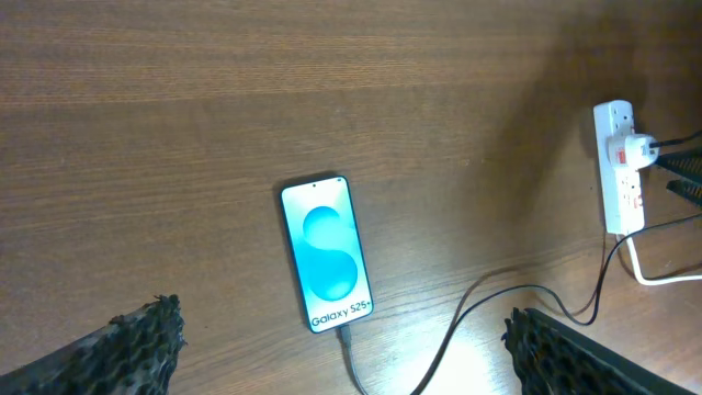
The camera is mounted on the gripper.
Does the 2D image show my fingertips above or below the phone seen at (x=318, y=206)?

below

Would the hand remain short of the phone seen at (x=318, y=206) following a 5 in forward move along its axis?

yes

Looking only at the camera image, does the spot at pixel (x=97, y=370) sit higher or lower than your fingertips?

lower

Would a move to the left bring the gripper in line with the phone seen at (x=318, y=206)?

yes

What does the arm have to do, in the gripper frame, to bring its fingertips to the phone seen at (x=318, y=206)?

left by 1.3 in / down by 4.0 in / forward by 10.3 in

